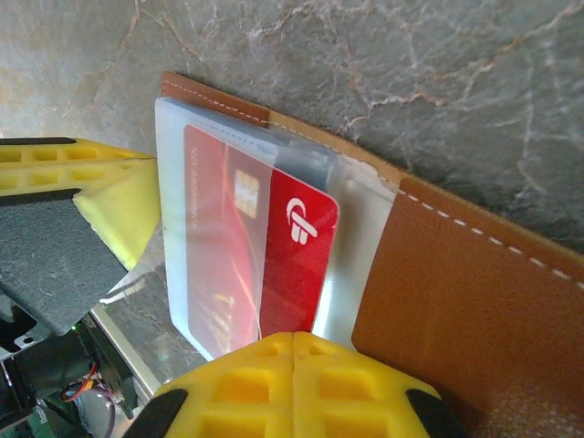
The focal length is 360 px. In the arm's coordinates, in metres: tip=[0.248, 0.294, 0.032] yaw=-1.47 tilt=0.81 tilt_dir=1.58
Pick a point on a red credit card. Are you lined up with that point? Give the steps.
Red credit card: at (297, 265)
Spot straight below the gripper: (334, 324)
Offset right in the image ≈ -0.003 m
Offset up in the image ≈ 0.024 m
Image right, in the arm's axes = (cos(yaw), sin(yaw)) = (cos(-1.47), sin(-1.47)) = (0.101, -0.995)
Image up, in the arm's axes = (-sin(yaw), cos(yaw)) = (0.995, 0.101)
Move = offset right * image right + offset up * image up = -0.003 * (0.101, -0.995) + 0.024 * (0.995, 0.101) = (0.024, 0.005) m
Target = tip + move = (0.248, 0.294) + (0.024, 0.005) = (0.272, 0.299) m
Length of the move = sqrt(0.024^2 + 0.005^2) = 0.025 m
Lined up (within 0.02 m)? 0.025 >= 0.02, so no
